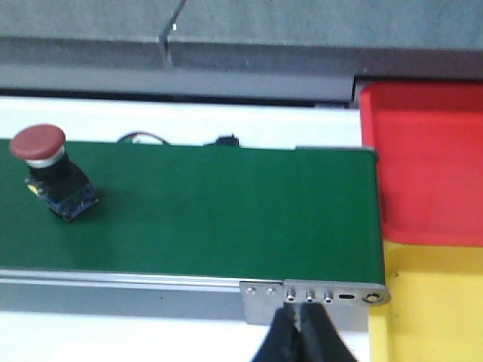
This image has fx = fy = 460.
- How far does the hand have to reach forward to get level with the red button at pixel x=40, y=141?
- Close to 23.4 centimeters.
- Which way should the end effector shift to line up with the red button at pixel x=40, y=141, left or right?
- Left, I think.
